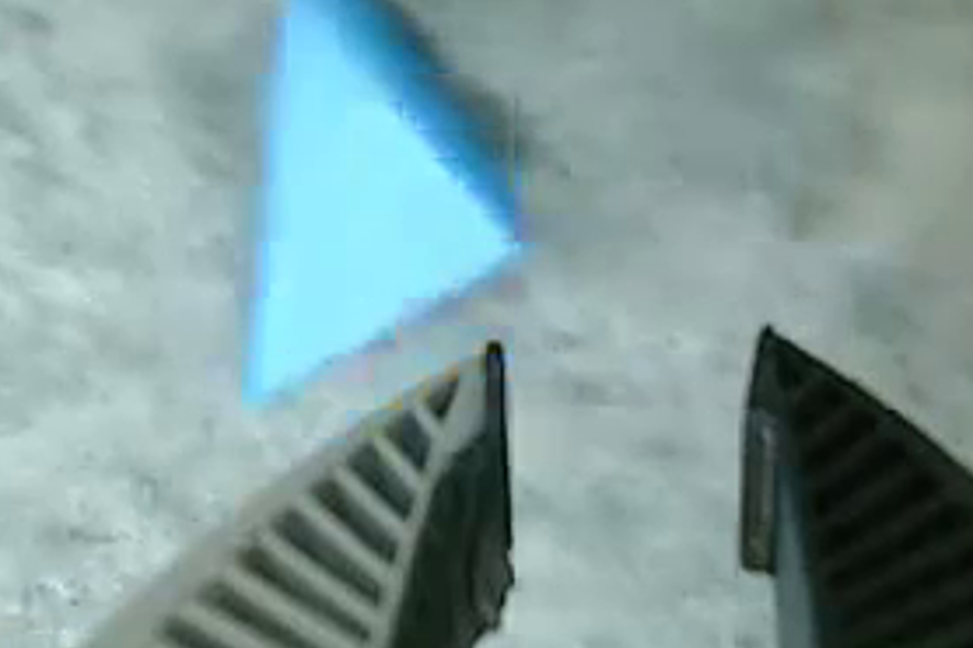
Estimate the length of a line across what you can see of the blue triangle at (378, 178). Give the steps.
Actual span ≈ 2.5 cm
Edges: (260, 172), (519, 186)
Apparent span = √((519 - 260)² + (186 - 172)²) = 259 px
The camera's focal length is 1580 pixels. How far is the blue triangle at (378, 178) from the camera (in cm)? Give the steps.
Distance = focal length · actual span / apparent span = 1580 · 2.5 / 259 = 15.3 cm
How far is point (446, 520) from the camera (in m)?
0.108
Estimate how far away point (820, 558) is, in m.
0.104
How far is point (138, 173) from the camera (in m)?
0.155
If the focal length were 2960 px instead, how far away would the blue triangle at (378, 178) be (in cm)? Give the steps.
Distance = focal length · actual span / apparent span = 2960 · 2.5 / 259 = 28.6 cm
